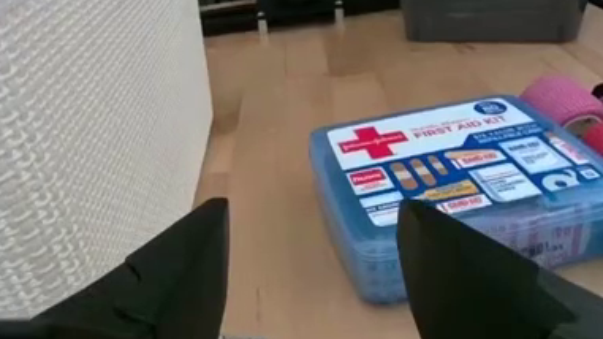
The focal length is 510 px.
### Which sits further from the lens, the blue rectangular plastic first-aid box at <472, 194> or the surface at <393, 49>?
surface at <393, 49>

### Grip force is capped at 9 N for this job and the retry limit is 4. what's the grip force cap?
The grip force is capped at 9 N.

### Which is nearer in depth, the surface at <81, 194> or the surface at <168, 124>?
surface at <81, 194>

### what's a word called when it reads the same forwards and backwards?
It's called a palindrome.

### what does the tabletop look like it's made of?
It looks like light-coloured wood.

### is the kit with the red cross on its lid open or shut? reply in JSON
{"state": "shut"}

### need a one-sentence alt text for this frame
A gripper's dark fingers reach toward a translucent blue first aid kit on a wooden surface, with a white textured object on the left.

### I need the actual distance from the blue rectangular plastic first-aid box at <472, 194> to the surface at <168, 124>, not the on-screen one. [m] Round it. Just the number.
0.19

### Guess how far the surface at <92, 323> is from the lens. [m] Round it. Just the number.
0.06

